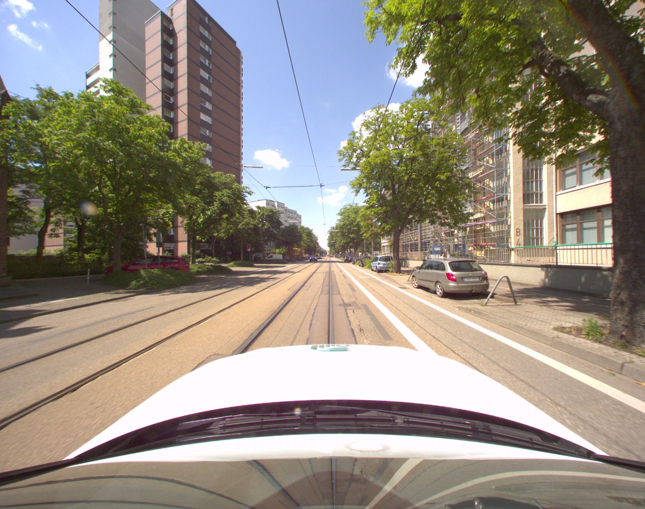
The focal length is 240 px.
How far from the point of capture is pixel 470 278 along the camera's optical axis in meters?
8.73

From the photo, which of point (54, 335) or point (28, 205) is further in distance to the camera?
point (28, 205)

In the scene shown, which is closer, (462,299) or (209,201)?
(462,299)

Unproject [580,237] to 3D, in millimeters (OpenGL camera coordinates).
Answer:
(18464, 1108, -17562)

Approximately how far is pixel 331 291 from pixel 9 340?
8.46 metres

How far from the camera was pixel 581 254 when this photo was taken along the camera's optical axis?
17.2 meters

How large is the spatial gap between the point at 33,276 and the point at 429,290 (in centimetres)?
2213

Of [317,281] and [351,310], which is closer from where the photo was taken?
[351,310]

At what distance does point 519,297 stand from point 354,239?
39.0m

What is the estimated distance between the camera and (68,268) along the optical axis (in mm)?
15895

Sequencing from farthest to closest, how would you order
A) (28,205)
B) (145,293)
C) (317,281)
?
(28,205) → (317,281) → (145,293)

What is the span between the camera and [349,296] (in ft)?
29.5

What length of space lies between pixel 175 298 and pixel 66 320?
312 cm

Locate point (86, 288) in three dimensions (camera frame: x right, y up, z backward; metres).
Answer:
(-11.48, -1.67, -11.53)

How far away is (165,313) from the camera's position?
6.58 meters

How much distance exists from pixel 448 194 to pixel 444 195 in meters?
0.25

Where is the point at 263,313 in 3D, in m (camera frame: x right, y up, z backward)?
(-1.69, -1.58, -6.41)

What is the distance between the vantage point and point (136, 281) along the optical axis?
12130 millimetres

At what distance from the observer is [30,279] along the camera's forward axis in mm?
14407

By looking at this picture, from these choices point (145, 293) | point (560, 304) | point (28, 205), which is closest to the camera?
point (560, 304)

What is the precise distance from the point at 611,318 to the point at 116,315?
10.5 metres

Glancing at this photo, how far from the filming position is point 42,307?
756 centimetres

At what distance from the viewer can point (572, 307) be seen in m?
6.34
